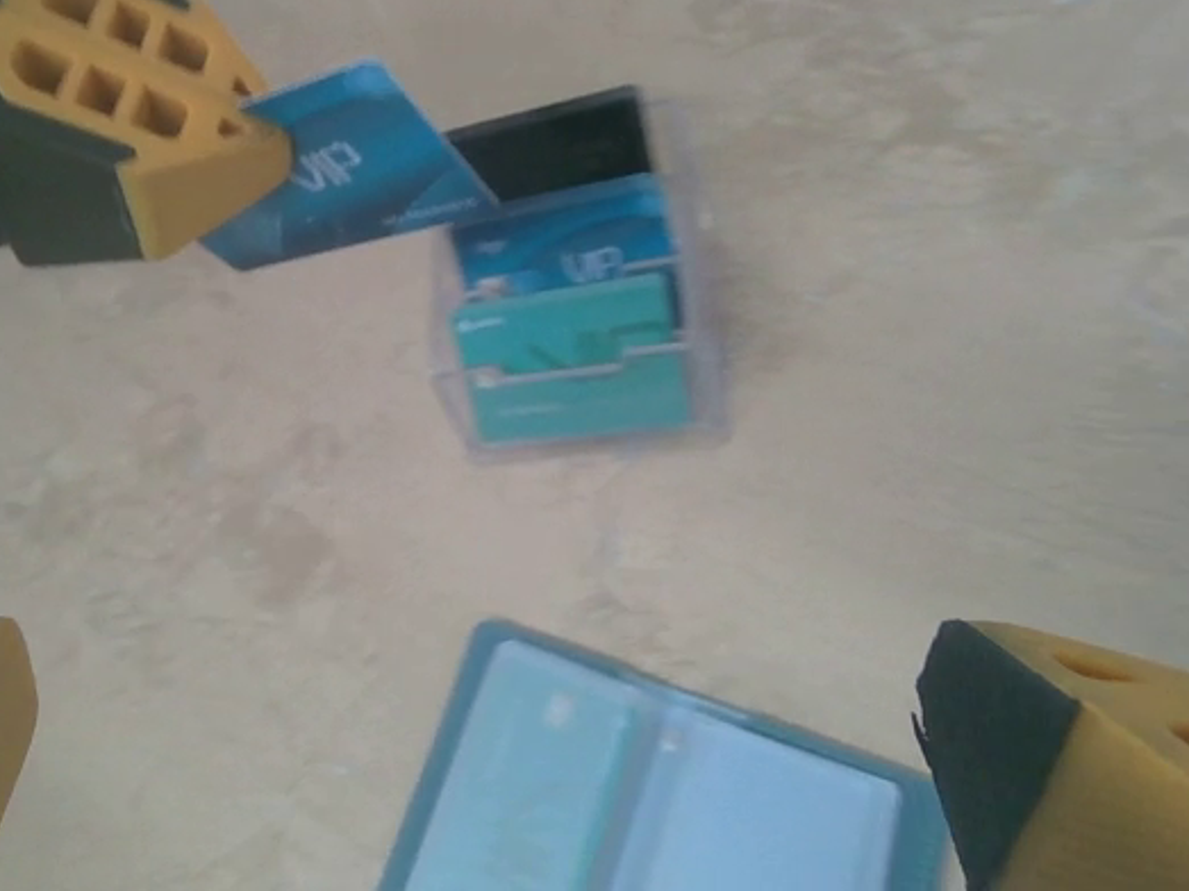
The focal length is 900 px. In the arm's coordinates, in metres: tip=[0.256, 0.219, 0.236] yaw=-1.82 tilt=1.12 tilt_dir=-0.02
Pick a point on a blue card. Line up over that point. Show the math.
Blue card: at (362, 160)
Going straight down, the gripper lands at: (795, 848)
Offset right in the picture ≈ -0.045 m
Offset up in the picture ≈ 0.125 m
Picture right, in the arm's axes = (cos(yaw), sin(yaw)) = (cos(-1.82), sin(-1.82)) = (-0.247, -0.969)
Picture up, in the arm's axes = (-sin(yaw), cos(yaw)) = (0.969, -0.247)
Move = offset right · picture right + offset up · picture up = -0.045 · (-0.247, -0.969) + 0.125 · (0.969, -0.247) = (0.132, 0.013) m
New position = tip + move = (0.256, 0.219) + (0.132, 0.013) = (0.388, 0.232) m
Distance to move = √(0.132² + 0.013²) = 0.133 m
Lined up before moving (within 0.02 m)? 0.133 ≥ 0.02, so no
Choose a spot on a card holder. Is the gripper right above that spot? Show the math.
Card holder: at (574, 328)
Going straight down, the gripper lands at: (795, 848)
Offset right in the picture ≈ -0.043 m
Offset up in the picture ≈ 0.171 m
Picture right, in the arm's axes = (cos(yaw), sin(yaw)) = (cos(-1.82), sin(-1.82)) = (-0.247, -0.969)
Picture up, in the arm's axes = (-sin(yaw), cos(yaw)) = (0.969, -0.247)
Move = offset right · picture right + offset up · picture up = -0.043 · (-0.247, -0.969) + 0.171 · (0.969, -0.247) = (0.176, -0.001) m
New position = tip + move = (0.256, 0.219) + (0.176, -0.001) = (0.432, 0.218) m
Distance to move = √(0.176² + (-0.001)²) = 0.176 m
Lined up (within 0.02 m)? 0.176 ≥ 0.02, so no
